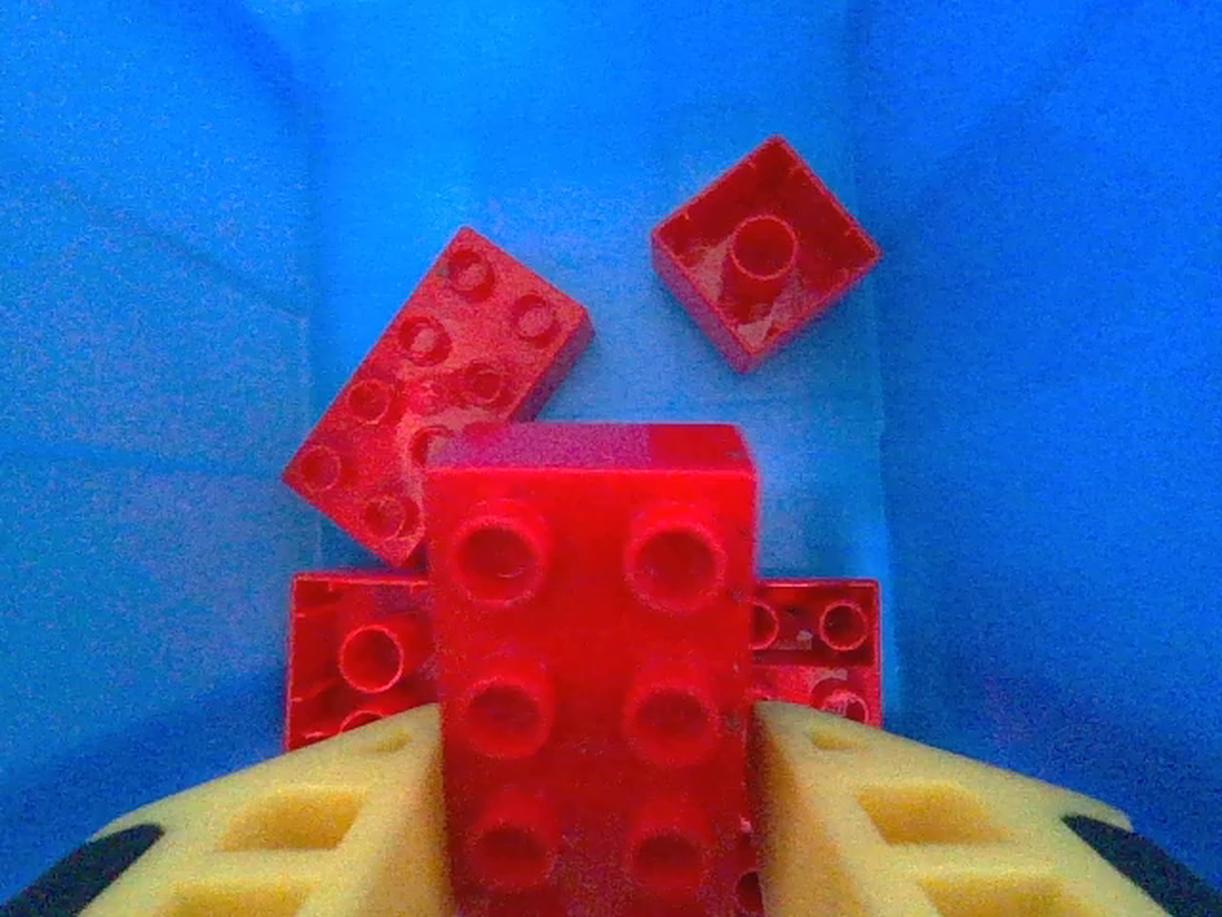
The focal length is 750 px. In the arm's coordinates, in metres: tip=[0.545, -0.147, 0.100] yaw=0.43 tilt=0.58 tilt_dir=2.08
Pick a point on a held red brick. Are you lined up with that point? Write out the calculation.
Held red brick: at (589, 631)
Spot straight below the gripper: (606, 744)
Offset right in the image ≈ 0.000 m
Offset up in the image ≈ 0.017 m
Image right, in the arm's axes = (cos(yaw), sin(yaw)) = (cos(0.43), sin(0.43)) = (0.909, 0.417)
Image up, in the arm's axes = (-sin(yaw), cos(yaw)) = (-0.417, 0.909)
Move = offset right × image right + offset up × image up = 0.000 × (0.909, 0.417) + 0.017 × (-0.417, 0.909) = (-0.007, 0.015) m
Target = tip + move = (0.545, -0.147) + (-0.007, 0.015) = (0.538, -0.132) m
Length of the move = √((-0.007)² + 0.015²) = 0.017 m
Lined up (within 0.02 m)? 0.017 < 0.02, so yes
